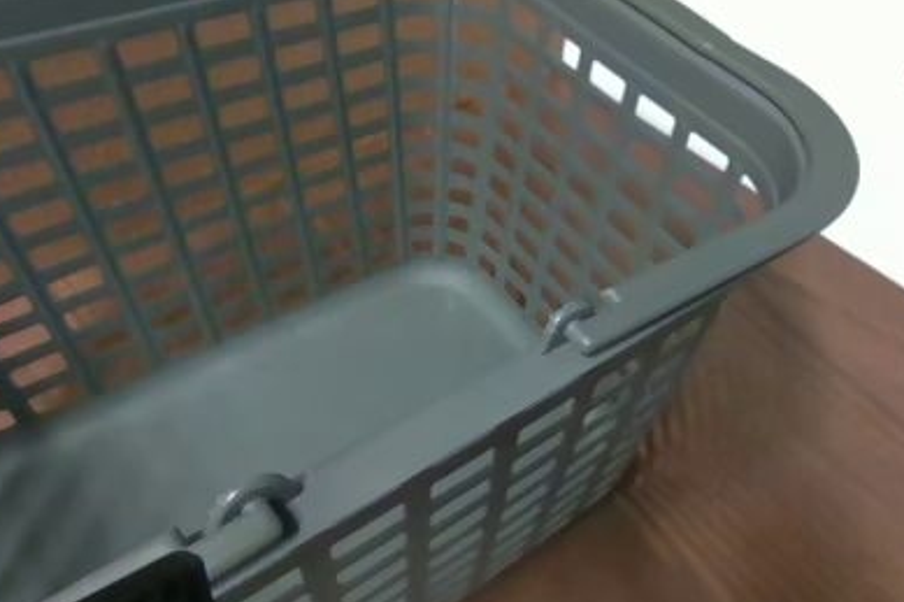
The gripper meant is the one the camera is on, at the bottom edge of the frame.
axial distance tip to the grey basket at <400, 191> = 42.5 cm
the grey basket at <400, 191> side-to-side offset from the gripper axis = 11.1 cm to the left
